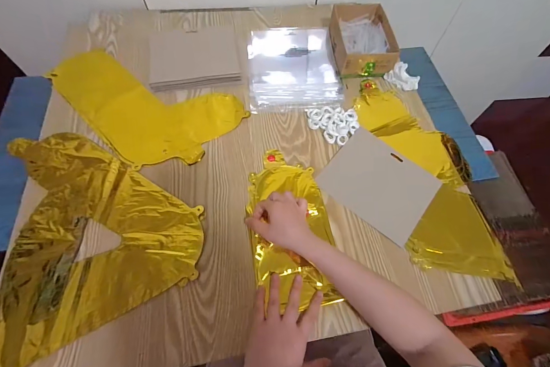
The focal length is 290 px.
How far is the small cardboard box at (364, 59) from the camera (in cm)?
68.8
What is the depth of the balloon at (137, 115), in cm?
60.2
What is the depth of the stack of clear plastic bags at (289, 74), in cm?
69.2
